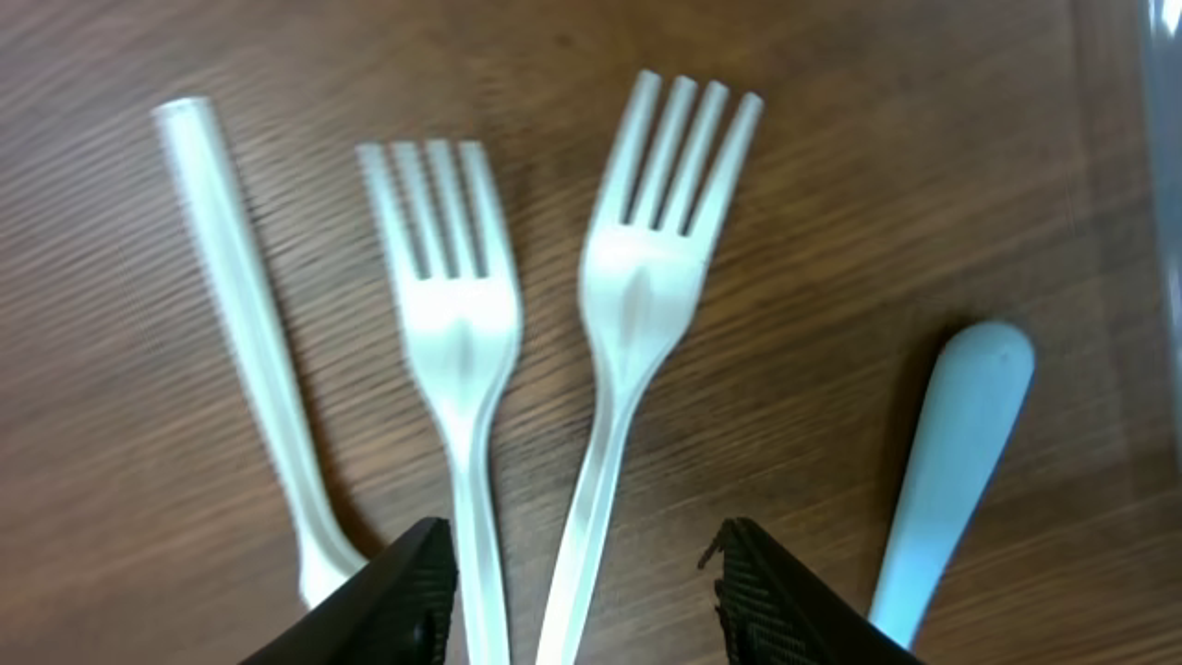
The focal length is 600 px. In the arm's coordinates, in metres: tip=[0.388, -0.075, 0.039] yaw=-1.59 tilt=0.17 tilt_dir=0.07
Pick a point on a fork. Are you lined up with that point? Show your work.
Fork: at (647, 250)
Where the gripper would land: (590, 416)
Error right in the picture ≈ 0.011 m
Error up in the picture ≈ 0.040 m
Picture right, in the arm's axes = (cos(yaw), sin(yaw)) = (cos(-1.59), sin(-1.59)) = (-0.019, -1.000)
Picture up, in the arm's axes = (-sin(yaw), cos(yaw)) = (1.000, -0.019)
Move = error right × picture right + error up × picture up = 0.011 × (-0.019, -1.000) + 0.040 × (1.000, -0.019) = (0.040, -0.012) m
Target = tip + move = (0.388, -0.075) + (0.040, -0.012) = (0.428, -0.087) m
Distance to move = √(0.040² + (-0.012)²) = 0.042 m
Lined up (within 0.02 m)? 0.042 ≥ 0.02, so no
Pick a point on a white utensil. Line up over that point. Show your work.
White utensil: at (983, 370)
Where the gripper would land: (590, 416)
Error right in the picture ≈ 0.087 m
Error up in the picture ≈ 0.016 m
Picture right, in the arm's axes = (cos(yaw), sin(yaw)) = (cos(-1.59), sin(-1.59)) = (-0.019, -1.000)
Picture up, in the arm's axes = (-sin(yaw), cos(yaw)) = (1.000, -0.019)
Move = error right × picture right + error up × picture up = 0.087 × (-0.019, -1.000) + 0.016 × (1.000, -0.019) = (0.014, -0.087) m
Target = tip + move = (0.388, -0.075) + (0.014, -0.087) = (0.402, -0.162) m
Distance to move = √(0.014² + (-0.087)²) = 0.088 m
Lined up before the move (within 0.02 m)? 0.088 ≥ 0.02, so no
